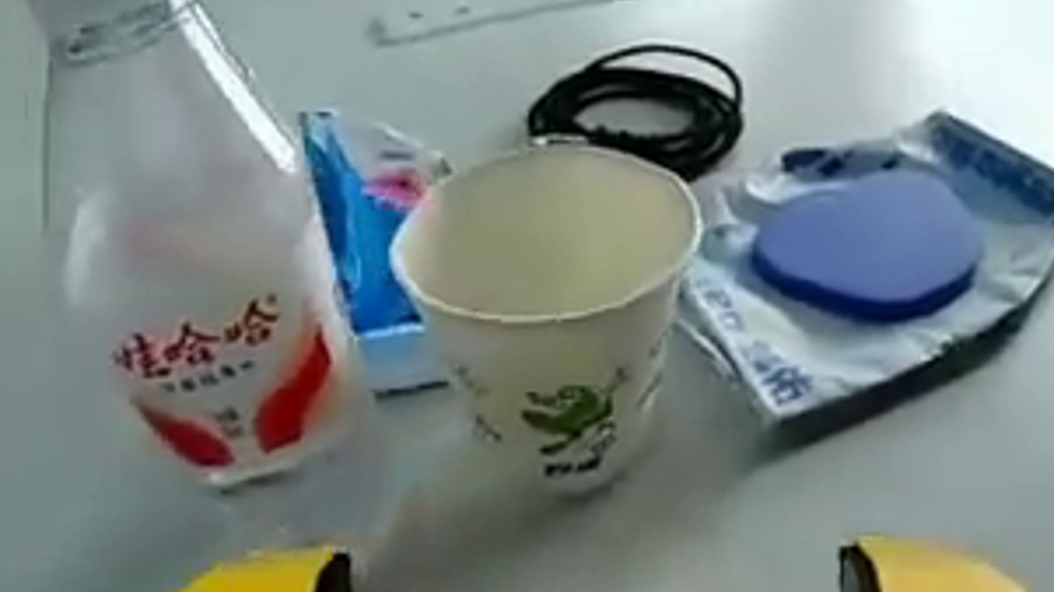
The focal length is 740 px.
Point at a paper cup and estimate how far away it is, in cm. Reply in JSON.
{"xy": [544, 257], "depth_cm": 20.0}
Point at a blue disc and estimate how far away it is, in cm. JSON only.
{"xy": [877, 250], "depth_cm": 27.4}
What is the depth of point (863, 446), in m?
0.216
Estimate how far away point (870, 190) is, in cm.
30.7
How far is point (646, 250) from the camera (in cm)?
19.2
